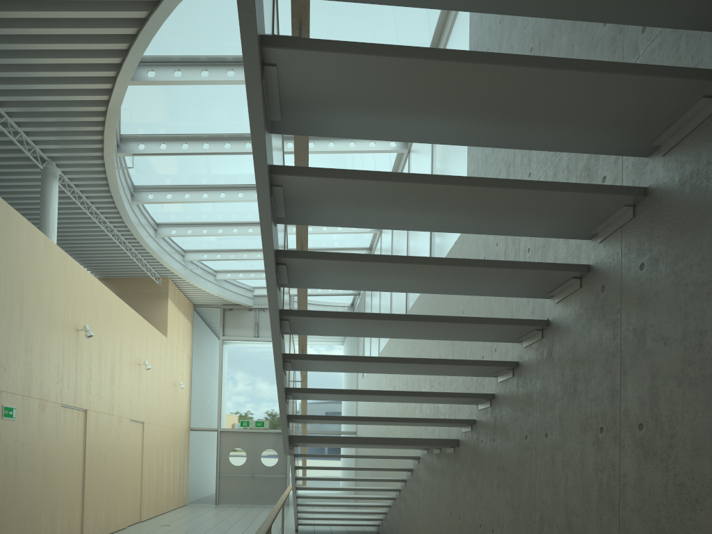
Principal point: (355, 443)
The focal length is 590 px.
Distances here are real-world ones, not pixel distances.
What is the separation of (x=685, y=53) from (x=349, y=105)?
1252 millimetres

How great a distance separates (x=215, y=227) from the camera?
11.8 m

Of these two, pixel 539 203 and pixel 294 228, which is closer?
pixel 539 203

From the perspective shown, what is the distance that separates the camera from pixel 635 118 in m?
2.12

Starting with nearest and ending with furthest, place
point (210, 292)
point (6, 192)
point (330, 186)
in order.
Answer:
point (330, 186)
point (6, 192)
point (210, 292)

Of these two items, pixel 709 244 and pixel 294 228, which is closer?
pixel 709 244

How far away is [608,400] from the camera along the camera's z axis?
266 centimetres

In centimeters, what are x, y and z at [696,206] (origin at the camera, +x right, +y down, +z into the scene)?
(120, -84, 208)

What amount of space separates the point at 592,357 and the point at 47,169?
26.1ft

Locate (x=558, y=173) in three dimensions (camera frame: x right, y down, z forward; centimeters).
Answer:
(112, -149, 326)

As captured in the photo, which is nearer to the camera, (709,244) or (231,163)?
(709,244)

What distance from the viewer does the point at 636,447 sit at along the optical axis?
7.94 feet

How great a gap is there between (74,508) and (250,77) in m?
8.05

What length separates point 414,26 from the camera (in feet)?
20.9

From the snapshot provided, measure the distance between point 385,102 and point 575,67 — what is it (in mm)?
620

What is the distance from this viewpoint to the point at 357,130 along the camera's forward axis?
223 centimetres

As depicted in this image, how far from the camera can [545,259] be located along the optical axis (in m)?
3.42

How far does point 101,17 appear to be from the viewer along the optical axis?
5.32 m

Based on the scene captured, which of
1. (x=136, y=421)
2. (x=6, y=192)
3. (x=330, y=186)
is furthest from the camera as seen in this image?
(x=136, y=421)

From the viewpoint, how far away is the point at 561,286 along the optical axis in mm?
3088

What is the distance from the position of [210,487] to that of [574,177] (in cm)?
1487

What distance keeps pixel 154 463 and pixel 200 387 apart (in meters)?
4.40

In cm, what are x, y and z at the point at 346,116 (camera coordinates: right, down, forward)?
(-3, -119, 215)
